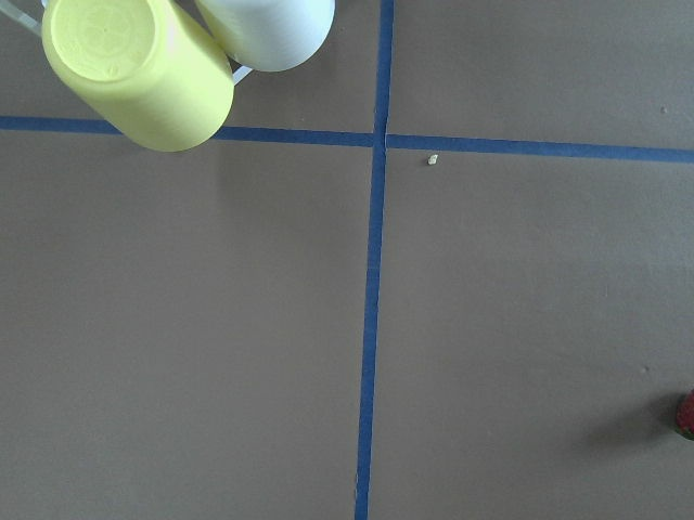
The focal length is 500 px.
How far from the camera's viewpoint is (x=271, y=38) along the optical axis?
0.251 metres

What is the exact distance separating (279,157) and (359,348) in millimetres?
152

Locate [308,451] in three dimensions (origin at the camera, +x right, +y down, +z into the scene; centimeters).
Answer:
(-2.9, 14.1, 37.6)

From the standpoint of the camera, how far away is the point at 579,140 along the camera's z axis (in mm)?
367

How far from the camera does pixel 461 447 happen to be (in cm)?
37.6

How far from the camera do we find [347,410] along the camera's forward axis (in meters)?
0.375

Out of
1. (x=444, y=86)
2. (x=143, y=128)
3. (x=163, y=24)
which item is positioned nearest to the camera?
(x=163, y=24)

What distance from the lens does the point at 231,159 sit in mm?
367

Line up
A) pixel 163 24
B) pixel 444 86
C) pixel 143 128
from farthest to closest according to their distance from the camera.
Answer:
pixel 444 86 > pixel 143 128 > pixel 163 24

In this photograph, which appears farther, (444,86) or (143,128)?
(444,86)

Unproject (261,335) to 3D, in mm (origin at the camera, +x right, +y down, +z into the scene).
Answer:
(-63, 54, 373)

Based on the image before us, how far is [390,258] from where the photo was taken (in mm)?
370

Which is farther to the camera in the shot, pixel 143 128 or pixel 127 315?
pixel 127 315

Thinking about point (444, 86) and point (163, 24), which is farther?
point (444, 86)

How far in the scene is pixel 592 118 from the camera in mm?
366

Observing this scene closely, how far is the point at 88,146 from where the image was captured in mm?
367

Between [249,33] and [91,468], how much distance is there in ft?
1.085

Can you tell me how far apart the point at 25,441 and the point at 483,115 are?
41.7 centimetres

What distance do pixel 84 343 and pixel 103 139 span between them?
151 mm

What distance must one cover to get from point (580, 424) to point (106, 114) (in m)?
0.371

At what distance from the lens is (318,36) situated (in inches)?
10.89

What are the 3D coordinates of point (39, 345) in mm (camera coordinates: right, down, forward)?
(-228, 61, 373)

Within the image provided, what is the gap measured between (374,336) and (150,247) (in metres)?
0.177
